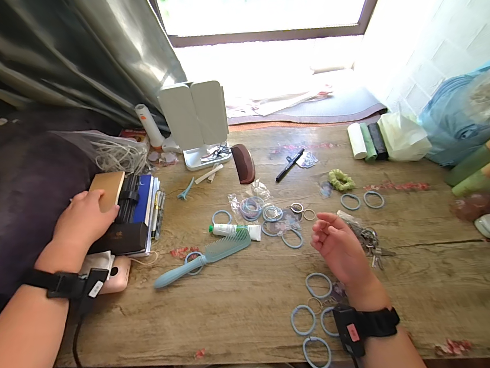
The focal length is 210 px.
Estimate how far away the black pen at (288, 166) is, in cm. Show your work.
Opposite edges: (303, 148), (275, 181)
True size across the line of sight ≈ 12.6 cm
Size in pixels = √((303 - 275)² + (181 - 148)²) = 43 px
Depth = focal length × true size / size in pixels = 210 × 12.6 / 43 = 61.5 cm
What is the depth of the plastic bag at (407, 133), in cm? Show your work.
Opposite edges: (381, 115), (429, 151)
True size across the line of sight ≈ 17.3 cm
Size in pixels = √((429 - 381)² + (151 - 115)²) = 60 px
Depth = focal length × true size / size in pixels = 210 × 17.3 / 60 = 60.5 cm
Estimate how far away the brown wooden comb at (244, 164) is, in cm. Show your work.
Opposite edges: (239, 143), (249, 184)
True size across the line of sight ≈ 12.2 cm
Size in pixels = √((249 - 239)² + (184 - 143)²) = 42 px
Depth = focal length × true size / size in pixels = 210 × 12.2 / 42 = 61.0 cm
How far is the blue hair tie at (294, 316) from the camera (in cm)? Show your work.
Opposite edges: (303, 304), (303, 336)
True size across the line of sight ≈ 6.0 cm
Size in pixels = 336 - 304 = 32 px
Depth = focal length × true size / size in pixels = 210 × 6.0 / 32 = 39.4 cm
